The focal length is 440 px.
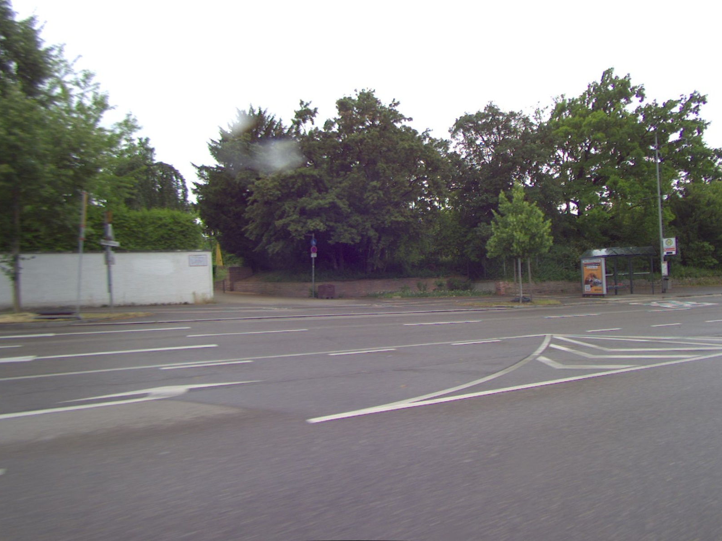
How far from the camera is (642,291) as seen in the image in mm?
25970

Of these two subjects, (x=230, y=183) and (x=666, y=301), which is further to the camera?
(x=230, y=183)

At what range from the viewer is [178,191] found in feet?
75.2

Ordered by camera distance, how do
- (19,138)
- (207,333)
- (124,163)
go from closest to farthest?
(207,333) < (19,138) < (124,163)

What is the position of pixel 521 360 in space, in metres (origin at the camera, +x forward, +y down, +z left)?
(7.42, 1.44, -2.68)

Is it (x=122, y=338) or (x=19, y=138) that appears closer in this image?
(x=122, y=338)

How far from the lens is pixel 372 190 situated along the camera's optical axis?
26.7m

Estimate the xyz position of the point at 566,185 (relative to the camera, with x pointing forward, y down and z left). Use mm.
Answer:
(35046, -6459, -16142)

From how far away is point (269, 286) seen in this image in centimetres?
3025

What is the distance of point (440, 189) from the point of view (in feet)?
91.1

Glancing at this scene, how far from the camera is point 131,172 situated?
22636 mm

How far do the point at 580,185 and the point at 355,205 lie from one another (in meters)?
17.7

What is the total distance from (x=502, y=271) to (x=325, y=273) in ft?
39.7

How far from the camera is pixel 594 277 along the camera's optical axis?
85.0ft

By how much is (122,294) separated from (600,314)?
18.4m

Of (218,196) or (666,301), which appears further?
(218,196)

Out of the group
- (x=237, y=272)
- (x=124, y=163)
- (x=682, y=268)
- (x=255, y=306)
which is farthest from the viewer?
(x=682, y=268)

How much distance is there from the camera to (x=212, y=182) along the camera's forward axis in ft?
101

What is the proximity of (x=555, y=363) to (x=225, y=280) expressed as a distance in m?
30.5

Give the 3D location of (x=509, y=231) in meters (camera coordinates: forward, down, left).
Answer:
(21.39, -1.83, -7.12)

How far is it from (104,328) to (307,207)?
17315 millimetres

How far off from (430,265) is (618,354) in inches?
1018

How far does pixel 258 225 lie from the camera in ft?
94.9
